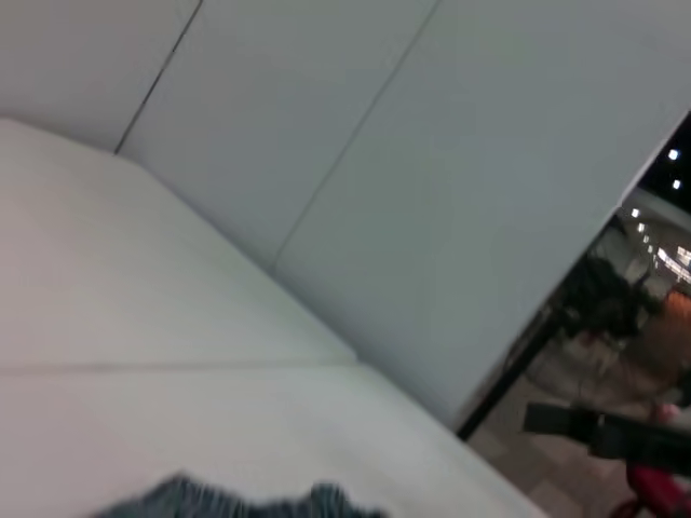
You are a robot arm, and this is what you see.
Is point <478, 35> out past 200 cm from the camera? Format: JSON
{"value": false}
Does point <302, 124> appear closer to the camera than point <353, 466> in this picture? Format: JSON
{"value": false}
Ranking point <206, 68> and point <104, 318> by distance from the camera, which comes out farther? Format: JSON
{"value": "point <206, 68>"}
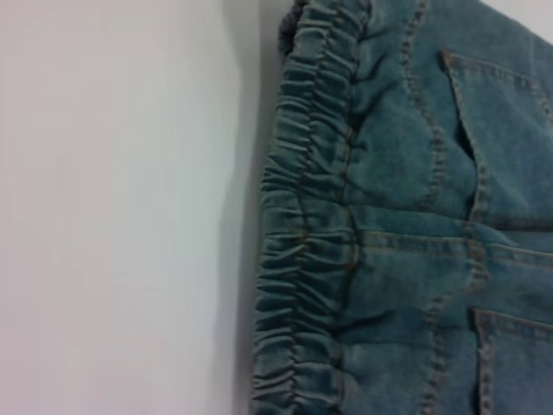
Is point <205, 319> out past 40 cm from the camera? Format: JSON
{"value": false}
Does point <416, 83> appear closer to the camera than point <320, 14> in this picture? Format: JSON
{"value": false}
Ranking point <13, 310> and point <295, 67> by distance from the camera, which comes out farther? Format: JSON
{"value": "point <295, 67>"}
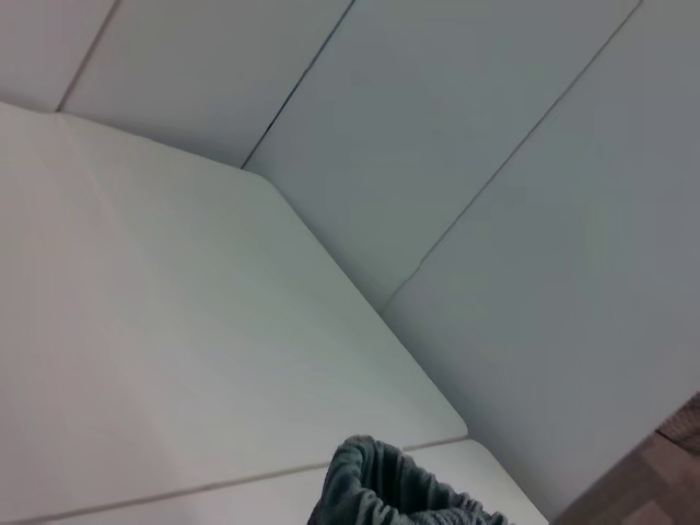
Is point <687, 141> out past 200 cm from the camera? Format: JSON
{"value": false}
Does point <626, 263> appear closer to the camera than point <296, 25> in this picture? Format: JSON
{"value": true}
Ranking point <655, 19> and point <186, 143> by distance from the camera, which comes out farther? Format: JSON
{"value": "point <186, 143>"}
